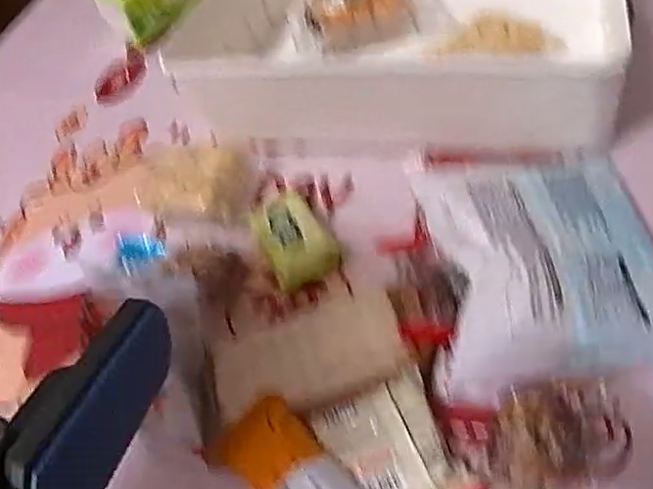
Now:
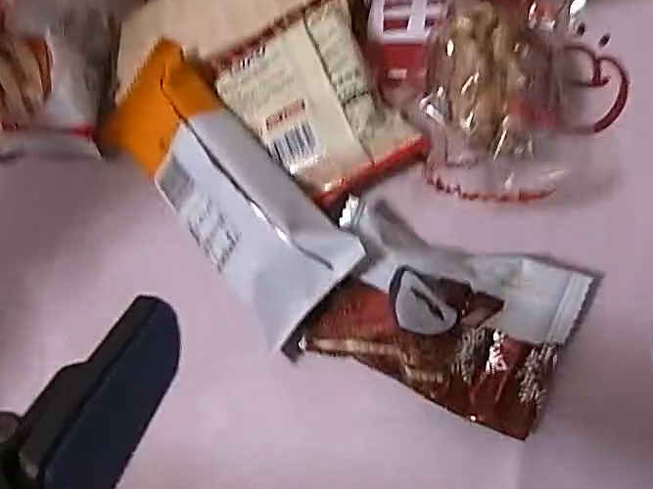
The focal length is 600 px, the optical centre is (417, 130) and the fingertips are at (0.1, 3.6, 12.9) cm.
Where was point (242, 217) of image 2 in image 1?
out of view
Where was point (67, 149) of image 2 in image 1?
[174, 453]
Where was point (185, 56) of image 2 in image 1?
[288, 406]
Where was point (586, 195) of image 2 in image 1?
out of view
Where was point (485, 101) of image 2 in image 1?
[534, 471]
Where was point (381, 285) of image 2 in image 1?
out of view
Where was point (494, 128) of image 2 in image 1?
out of view
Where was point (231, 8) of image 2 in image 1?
[320, 361]
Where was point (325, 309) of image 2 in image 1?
out of view
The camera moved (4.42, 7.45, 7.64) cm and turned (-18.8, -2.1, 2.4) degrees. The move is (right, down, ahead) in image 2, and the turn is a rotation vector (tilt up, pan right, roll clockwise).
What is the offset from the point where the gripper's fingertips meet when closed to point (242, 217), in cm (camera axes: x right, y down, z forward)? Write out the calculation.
Same point in image 1: out of view, so can't triangulate
Depth ≈ 19.0 cm
Right of the camera ≈ -5.7 cm
Down from the camera ≈ 2.8 cm
From the fingertips = (right, down, depth) − fingertips = (-5.7, 2.8, 19.0) − (0.1, 3.6, 12.9) = (-5.8, -0.8, 6.1) cm
Would closing now pinch that exact spot? no
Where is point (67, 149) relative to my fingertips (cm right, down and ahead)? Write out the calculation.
Same point in image 1: (174, 453)
Lens distortion: significant, but it mostly cancels in the depth
Without the rotation = (174, 453) rotated by (18.8, 2.1, -2.4) degrees = (232, 236)
Parallax in x = 232 − 67 = 165 px
Pixels from centre = 232 − 417 = -185 px
Depth = (focal length × move right − pixels from centre × move ahead) / parallax = (600 × 4.42 − (-185) × 7.64) / 165 = (2652 − (-1413.4)) / 165 = 4065.4 / 165 = 24.6 cm
Right of the camera ≈ -16.4 cm
Down from the camera ≈ 0.9 cm
From the fingertips = (right, down, depth) − fingertips = (-16.4, 0.9, 24.6) − (0.1, 3.6, 12.9) = (-16.5, -2.7, 11.7) cm
Would closing now pinch that exact spot? no
